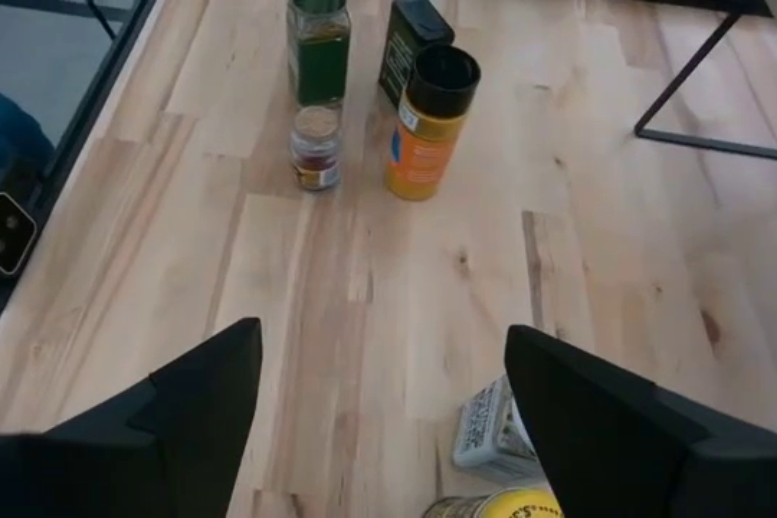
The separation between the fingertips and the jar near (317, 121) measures 256 mm.
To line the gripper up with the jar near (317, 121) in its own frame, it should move 30 mm left and 33 mm up.
